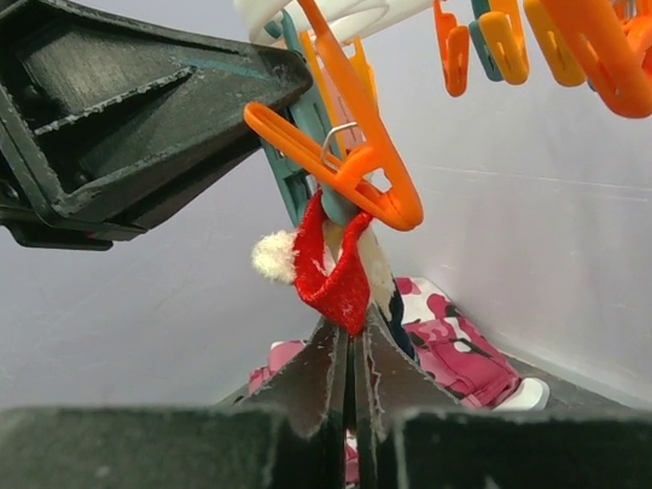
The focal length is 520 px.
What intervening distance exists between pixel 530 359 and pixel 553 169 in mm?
256

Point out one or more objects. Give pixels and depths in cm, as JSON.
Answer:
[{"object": "orange plastic clip", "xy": [357, 167], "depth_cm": 13.8}]

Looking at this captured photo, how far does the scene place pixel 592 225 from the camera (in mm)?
509

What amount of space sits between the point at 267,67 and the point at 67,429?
5.55 inches

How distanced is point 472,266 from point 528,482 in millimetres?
683

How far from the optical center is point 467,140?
0.595m

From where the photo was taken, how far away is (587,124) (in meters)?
0.467

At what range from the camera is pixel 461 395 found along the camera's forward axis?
1.861ft

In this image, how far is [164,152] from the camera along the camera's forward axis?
152 millimetres

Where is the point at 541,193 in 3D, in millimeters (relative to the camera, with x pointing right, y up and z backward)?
(230, 54, -542)

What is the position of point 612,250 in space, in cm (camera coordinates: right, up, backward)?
(28.6, -0.6, -50.1)

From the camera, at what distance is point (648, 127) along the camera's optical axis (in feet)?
1.384

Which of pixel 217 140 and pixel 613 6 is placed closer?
pixel 613 6

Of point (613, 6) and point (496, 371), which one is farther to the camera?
point (496, 371)

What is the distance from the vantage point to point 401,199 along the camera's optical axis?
0.459ft

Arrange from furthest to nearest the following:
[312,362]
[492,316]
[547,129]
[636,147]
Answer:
1. [492,316]
2. [547,129]
3. [636,147]
4. [312,362]

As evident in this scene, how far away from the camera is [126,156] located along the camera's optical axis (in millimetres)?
160
